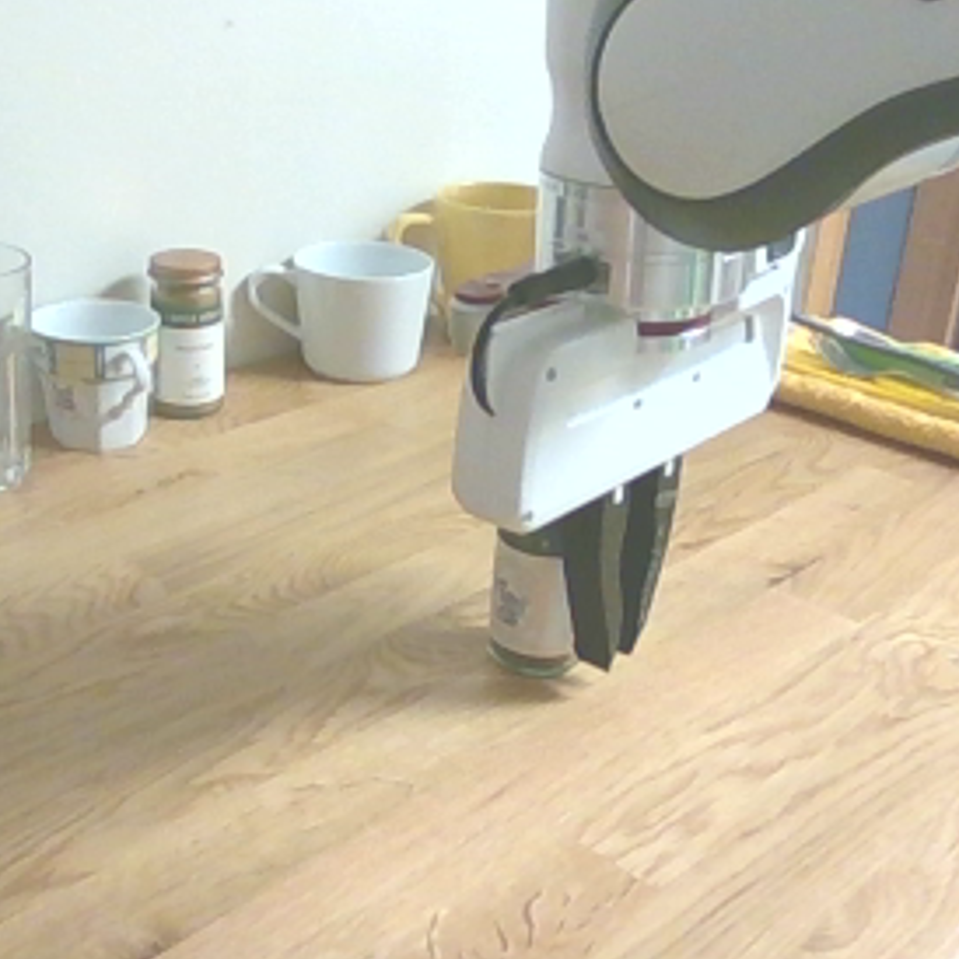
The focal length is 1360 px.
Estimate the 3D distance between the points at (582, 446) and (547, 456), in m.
0.023
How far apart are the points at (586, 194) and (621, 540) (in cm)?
15.8
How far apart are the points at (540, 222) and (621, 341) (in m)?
0.059
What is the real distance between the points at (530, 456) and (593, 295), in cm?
7.1
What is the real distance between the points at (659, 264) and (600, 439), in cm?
7.3
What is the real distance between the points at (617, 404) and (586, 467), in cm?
2.9
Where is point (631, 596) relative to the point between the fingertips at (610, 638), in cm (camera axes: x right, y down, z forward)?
0.9, -2.0, -0.4
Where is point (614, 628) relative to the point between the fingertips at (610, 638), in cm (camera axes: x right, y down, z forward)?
-0.2, -0.7, -2.3
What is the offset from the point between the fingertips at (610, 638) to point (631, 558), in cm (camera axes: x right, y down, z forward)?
0.8, -3.8, -1.1
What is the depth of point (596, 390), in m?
0.538
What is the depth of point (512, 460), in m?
0.511
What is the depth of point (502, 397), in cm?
50.9
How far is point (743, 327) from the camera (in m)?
0.612
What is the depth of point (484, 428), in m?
0.516
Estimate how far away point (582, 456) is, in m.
0.539
